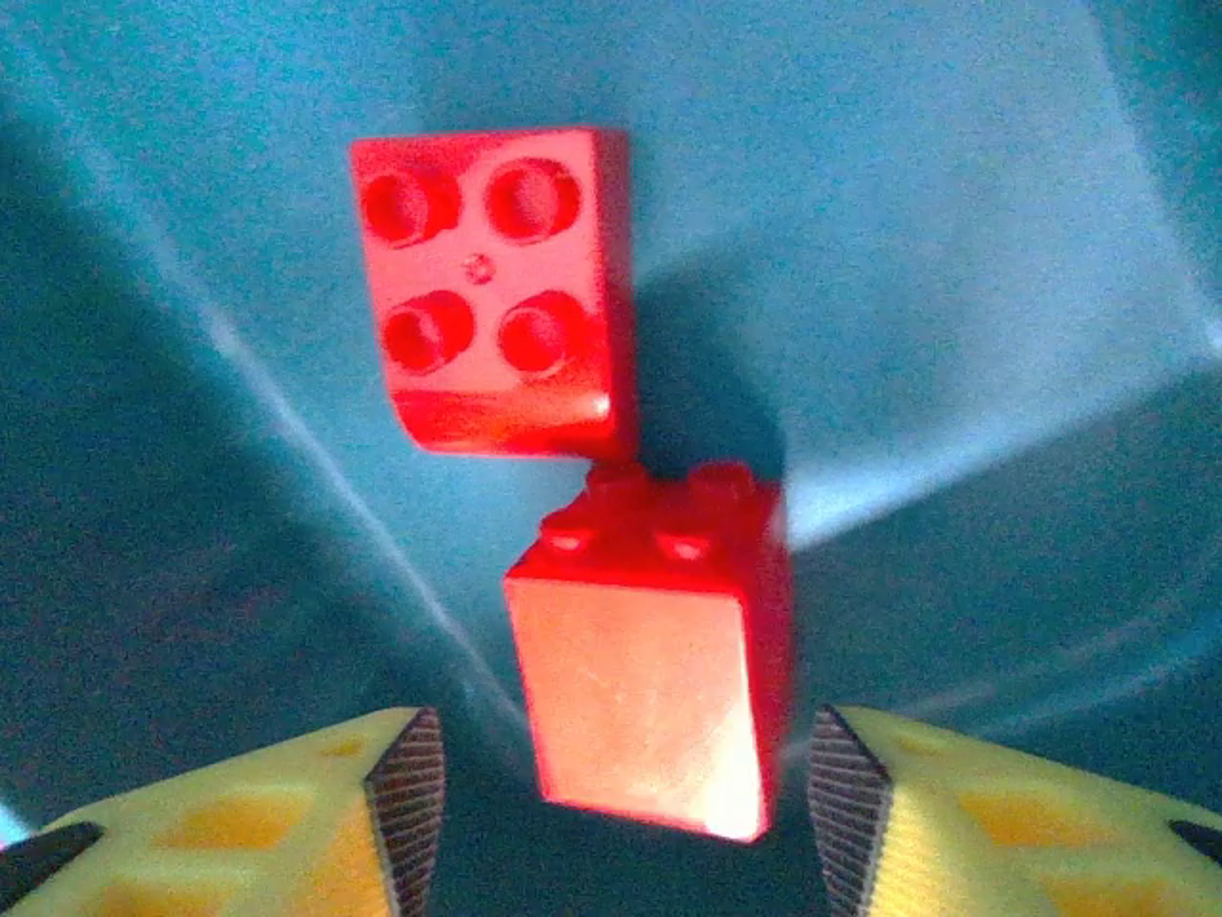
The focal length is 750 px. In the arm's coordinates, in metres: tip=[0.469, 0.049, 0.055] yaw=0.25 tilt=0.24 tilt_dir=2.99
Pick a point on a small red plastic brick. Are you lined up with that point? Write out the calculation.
Small red plastic brick: at (493, 234)
Spot straight below the gripper: (635, 707)
Error right in the image ≈ -0.019 m
Error up in the image ≈ 0.060 m
Image right, in the arm's axes = (cos(yaw), sin(yaw)) = (cos(0.25), sin(0.25)) = (0.969, 0.247)
Image up, in the arm's axes = (-sin(yaw), cos(yaw)) = (-0.247, 0.969)
Move = error right × image right + error up × image up = -0.019 × (0.969, 0.247) + 0.060 × (-0.247, 0.969) = (-0.033, 0.053) m
New position = tip + move = (0.469, 0.049) + (-0.033, 0.053) = (0.436, 0.102) m
Length of the move = √((-0.033)² + 0.053²) = 0.062 m
Lined up (within 0.02 m)? 0.062 ≥ 0.02, so no
